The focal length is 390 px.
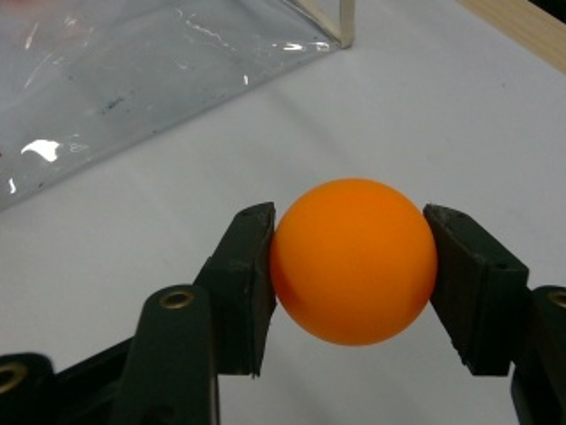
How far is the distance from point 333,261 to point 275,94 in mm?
194

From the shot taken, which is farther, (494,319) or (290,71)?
(290,71)

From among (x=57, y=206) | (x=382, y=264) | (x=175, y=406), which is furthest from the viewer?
(x=57, y=206)

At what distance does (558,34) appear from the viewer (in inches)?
12.51

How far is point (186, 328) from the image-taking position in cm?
6.1

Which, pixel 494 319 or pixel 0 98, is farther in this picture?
pixel 0 98

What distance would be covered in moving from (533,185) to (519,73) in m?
0.099

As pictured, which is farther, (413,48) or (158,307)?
(413,48)

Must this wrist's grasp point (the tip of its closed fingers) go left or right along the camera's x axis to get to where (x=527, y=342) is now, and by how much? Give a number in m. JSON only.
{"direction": "right", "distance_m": 0.023}

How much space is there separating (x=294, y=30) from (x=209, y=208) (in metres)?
0.154

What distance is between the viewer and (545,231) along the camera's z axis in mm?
201

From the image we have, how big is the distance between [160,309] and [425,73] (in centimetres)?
25.5

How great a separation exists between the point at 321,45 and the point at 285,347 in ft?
0.676

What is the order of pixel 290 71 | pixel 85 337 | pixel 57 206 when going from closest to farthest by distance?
pixel 85 337, pixel 57 206, pixel 290 71

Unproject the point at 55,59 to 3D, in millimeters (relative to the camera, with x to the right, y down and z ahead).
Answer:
(-144, -97, 257)

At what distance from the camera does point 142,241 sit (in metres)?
0.196

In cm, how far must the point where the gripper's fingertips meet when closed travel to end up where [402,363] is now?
9.1

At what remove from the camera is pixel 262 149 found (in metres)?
0.225

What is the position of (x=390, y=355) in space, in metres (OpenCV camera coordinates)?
(0.049, 0.064, 0.170)

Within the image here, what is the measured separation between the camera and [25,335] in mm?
175

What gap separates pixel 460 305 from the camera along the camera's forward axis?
0.240 ft

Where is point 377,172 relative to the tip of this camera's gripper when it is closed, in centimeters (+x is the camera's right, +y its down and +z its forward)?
(3.6, -2.9, 10.7)

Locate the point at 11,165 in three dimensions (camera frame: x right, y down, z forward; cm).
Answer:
(-14.4, -2.5, 21.7)

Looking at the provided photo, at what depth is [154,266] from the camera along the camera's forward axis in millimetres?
190

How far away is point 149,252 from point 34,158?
0.088 meters

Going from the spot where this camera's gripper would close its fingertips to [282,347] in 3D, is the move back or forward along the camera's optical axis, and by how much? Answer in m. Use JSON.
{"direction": "forward", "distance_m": 0.060}

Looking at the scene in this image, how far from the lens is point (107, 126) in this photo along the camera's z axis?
231 mm
